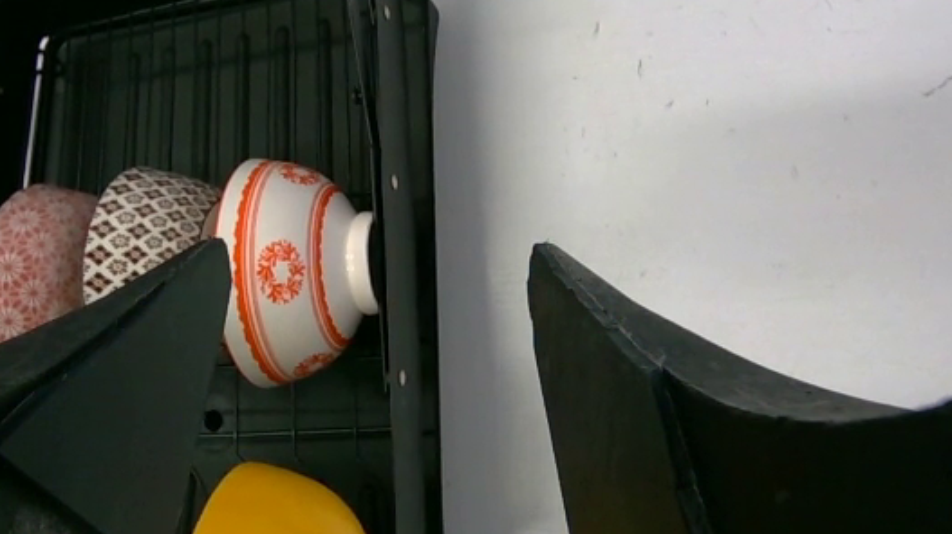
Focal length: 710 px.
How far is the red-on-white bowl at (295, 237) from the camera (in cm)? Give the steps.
True size: about 10.1 cm
Opposite edges: (290, 162), (303, 375)
Apparent size = sqrt((303 - 290)^2 + (375 - 162)^2) = 213 px
Distance from the camera = focal length * true size / apparent size = 710 * 10.1 / 213 = 33.7 cm
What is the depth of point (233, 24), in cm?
48.5
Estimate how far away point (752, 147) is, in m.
0.391
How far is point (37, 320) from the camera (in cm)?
34.7
